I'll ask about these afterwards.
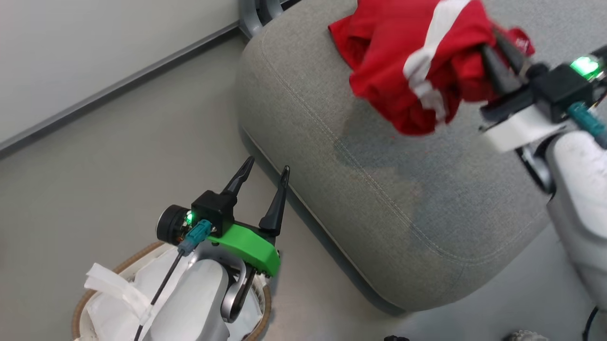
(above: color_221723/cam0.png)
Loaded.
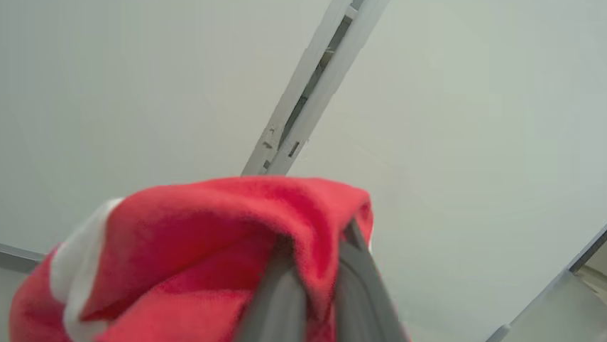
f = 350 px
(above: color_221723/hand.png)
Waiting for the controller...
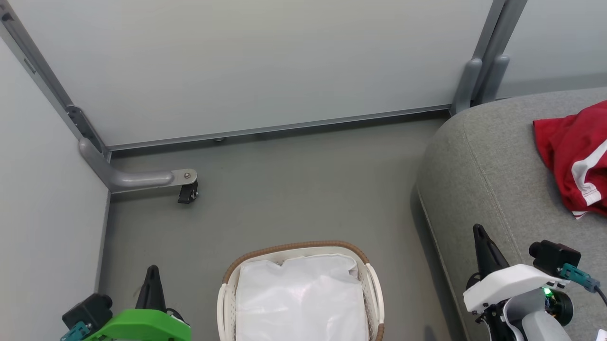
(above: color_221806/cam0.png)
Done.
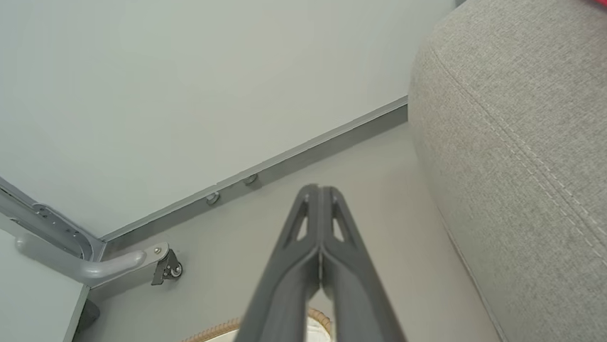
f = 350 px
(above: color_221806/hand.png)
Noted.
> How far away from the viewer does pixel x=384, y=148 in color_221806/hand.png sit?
About 72.3 cm from the camera.
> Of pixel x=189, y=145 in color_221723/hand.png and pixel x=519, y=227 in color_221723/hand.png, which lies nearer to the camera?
pixel x=189, y=145 in color_221723/hand.png
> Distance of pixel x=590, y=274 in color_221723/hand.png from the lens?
It's 341.6 cm away.
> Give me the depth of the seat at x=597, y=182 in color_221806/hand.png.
It's 17.3 cm away.
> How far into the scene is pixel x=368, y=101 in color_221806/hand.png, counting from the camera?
Its depth is about 68.5 cm.
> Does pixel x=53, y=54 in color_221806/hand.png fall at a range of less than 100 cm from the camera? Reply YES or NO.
YES
